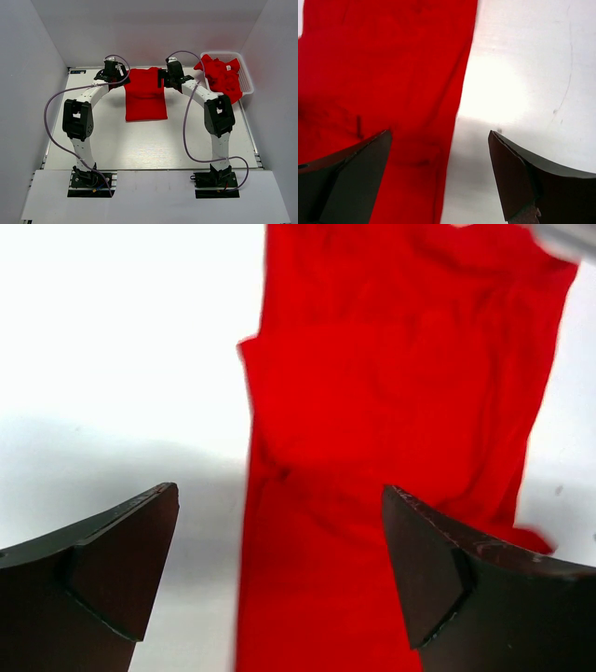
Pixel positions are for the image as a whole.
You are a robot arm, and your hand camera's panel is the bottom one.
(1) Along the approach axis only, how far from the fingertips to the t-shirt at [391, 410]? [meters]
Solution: approx. 0.121 meters
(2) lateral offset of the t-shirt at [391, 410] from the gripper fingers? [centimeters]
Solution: right by 8.2 centimeters
